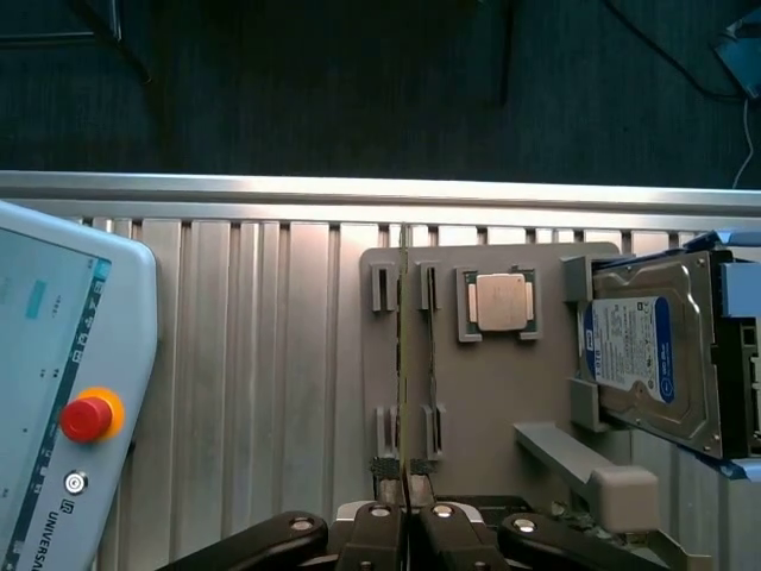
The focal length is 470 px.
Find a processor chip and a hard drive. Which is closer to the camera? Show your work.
Processor chip: at (498, 301), depth ≈ 35.6 cm
Hard drive: at (648, 357), depth ≈ 27.1 cm
Depths: 27.1 < 35.6
Closer: hard drive
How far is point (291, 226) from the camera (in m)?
0.377
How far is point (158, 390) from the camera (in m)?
0.368
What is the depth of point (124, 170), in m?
1.202
